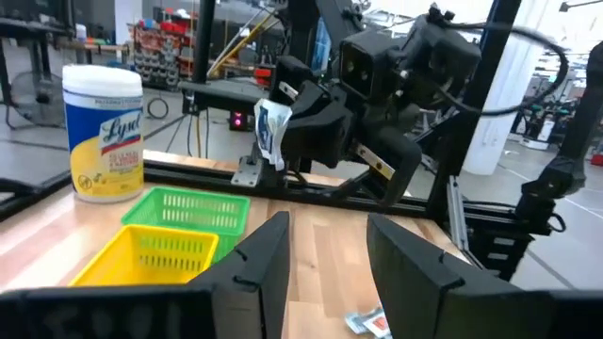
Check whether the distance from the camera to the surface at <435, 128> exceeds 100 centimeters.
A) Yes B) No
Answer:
B) No
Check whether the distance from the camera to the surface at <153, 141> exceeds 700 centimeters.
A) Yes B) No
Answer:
B) No
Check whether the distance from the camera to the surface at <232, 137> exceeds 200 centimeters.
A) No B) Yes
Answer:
B) Yes
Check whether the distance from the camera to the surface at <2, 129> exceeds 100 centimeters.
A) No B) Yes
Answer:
B) Yes
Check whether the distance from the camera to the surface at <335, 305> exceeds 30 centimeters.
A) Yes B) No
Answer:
A) Yes
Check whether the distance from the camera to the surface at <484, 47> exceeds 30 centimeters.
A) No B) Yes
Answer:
B) Yes
